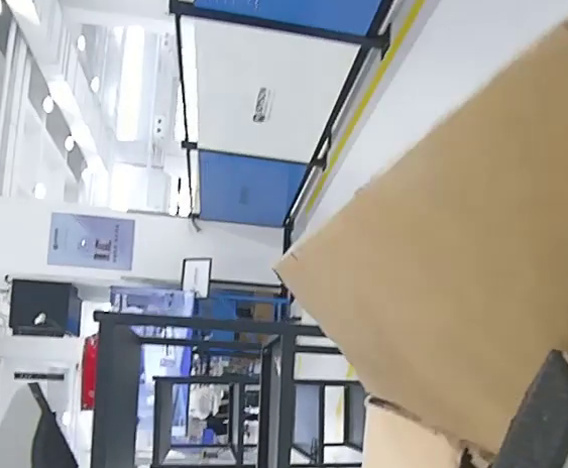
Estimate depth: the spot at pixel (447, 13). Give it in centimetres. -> Around 216.1 cm
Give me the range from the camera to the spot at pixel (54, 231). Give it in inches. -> Around 153.1 in
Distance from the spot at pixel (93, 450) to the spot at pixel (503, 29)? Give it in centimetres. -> Around 172.6 cm
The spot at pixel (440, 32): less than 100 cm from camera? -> No
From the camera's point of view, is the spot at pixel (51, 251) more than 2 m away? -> Yes
